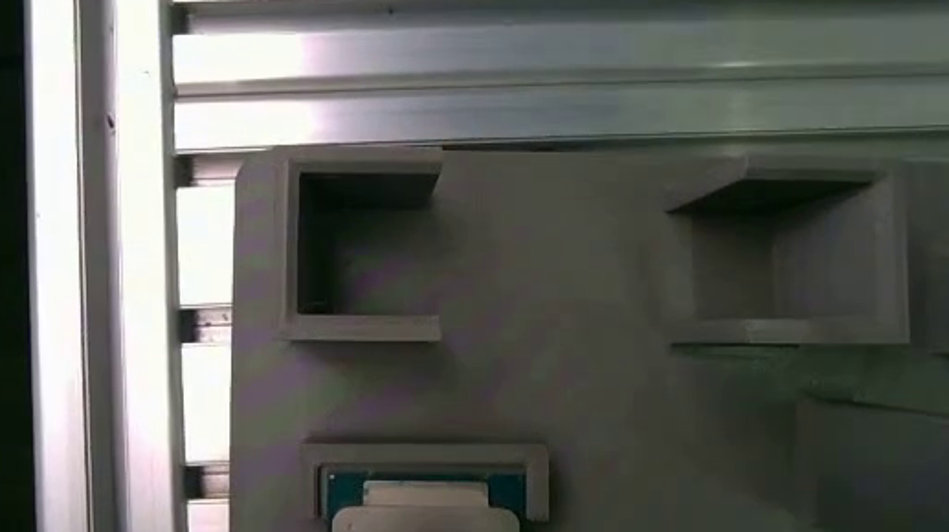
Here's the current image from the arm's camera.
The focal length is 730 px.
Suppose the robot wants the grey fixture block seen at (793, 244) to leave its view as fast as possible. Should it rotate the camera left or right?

left

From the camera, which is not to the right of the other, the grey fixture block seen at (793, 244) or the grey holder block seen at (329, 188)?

the grey holder block

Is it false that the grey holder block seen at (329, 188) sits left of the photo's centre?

no

